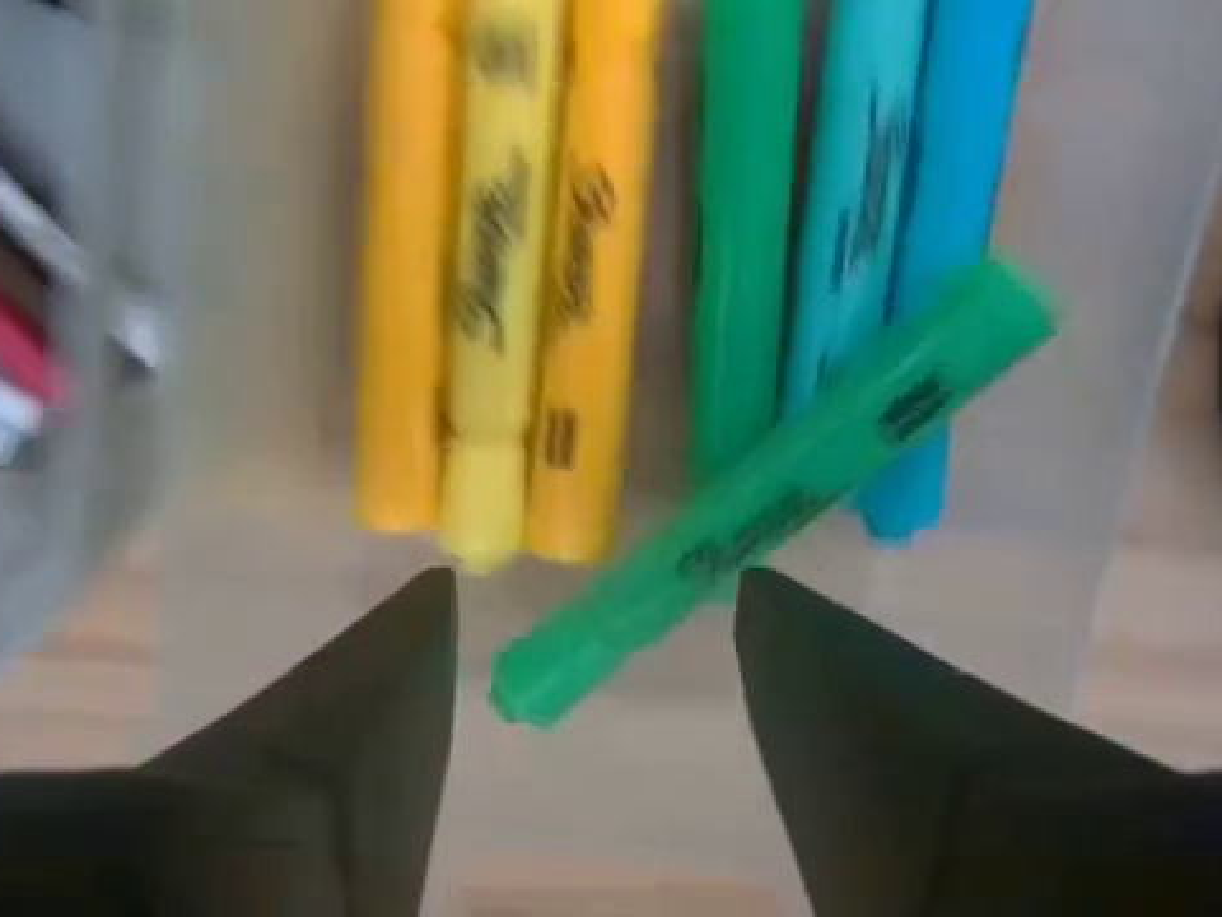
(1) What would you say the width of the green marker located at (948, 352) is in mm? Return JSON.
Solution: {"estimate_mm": 15}
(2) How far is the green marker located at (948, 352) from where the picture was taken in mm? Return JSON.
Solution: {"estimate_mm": 139}
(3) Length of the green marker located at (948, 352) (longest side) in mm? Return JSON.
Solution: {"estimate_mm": 114}
